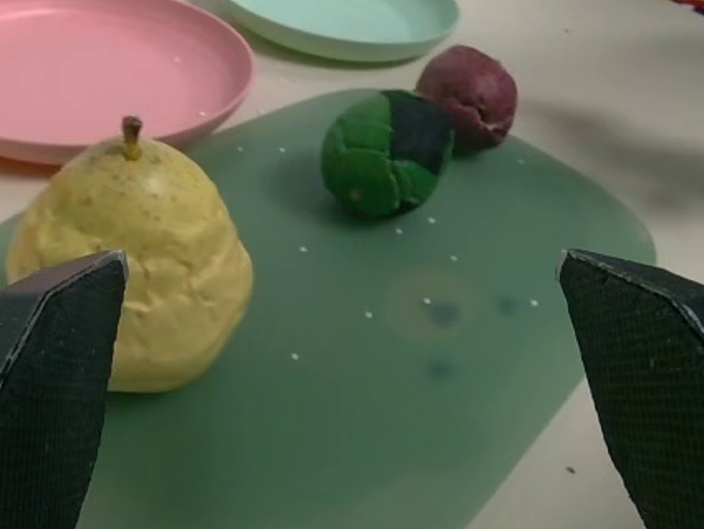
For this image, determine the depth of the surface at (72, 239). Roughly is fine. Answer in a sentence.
The depth is 17 cm.
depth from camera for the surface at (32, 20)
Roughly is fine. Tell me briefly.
38 cm.
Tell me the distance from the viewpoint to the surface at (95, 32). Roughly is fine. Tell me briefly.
Around 39 cm.
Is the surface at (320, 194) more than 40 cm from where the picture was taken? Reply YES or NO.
NO.
